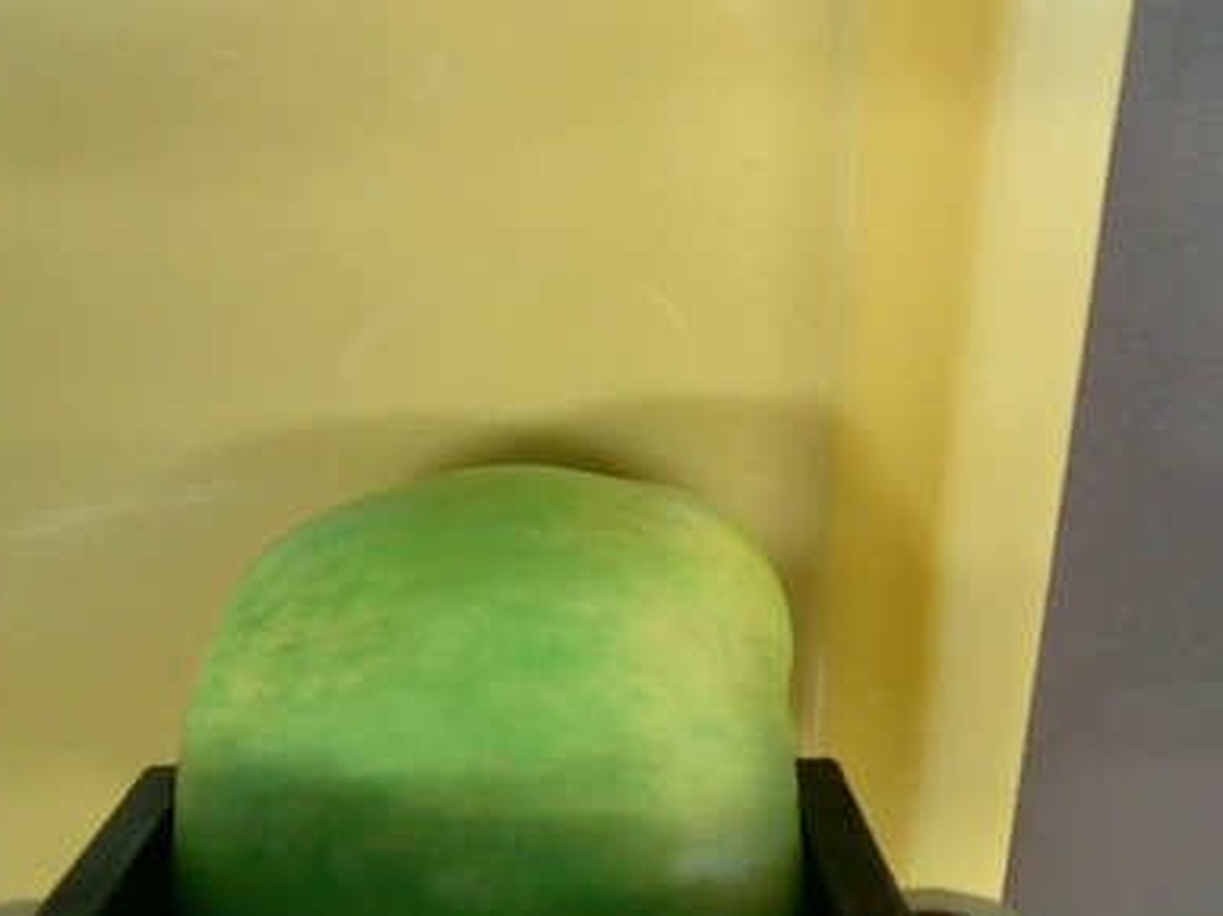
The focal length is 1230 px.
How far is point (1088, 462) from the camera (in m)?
0.180
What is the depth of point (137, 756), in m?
0.200
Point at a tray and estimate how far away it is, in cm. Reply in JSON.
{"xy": [181, 77], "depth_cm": 15.6}
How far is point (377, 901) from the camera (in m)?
0.118
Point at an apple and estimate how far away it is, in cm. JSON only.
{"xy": [485, 813], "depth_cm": 11.7}
